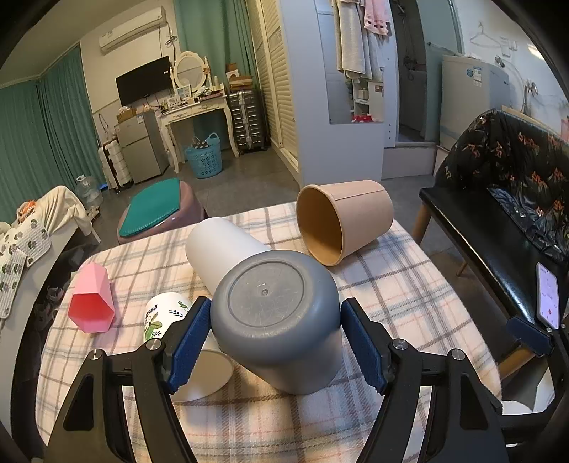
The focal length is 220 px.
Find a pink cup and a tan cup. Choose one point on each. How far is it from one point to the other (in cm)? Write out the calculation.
Pink cup: at (92, 303), depth ≈ 18.4 cm
Tan cup: at (341, 224), depth ≈ 18.9 cm
Offset across the image ≈ 28.8 cm
Depth offset = 18.9 − 18.4 = 0.5 cm
Total distance = √(offset across the image² + depth offset²) = √(28.8² + 0.5²) = 28.8 cm
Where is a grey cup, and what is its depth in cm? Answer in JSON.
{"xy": [277, 320], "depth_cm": 9.0}
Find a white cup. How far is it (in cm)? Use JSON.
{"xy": [221, 249], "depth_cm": 18.8}
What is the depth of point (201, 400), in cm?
14.5
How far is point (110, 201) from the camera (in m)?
2.038
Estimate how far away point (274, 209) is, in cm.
34.6
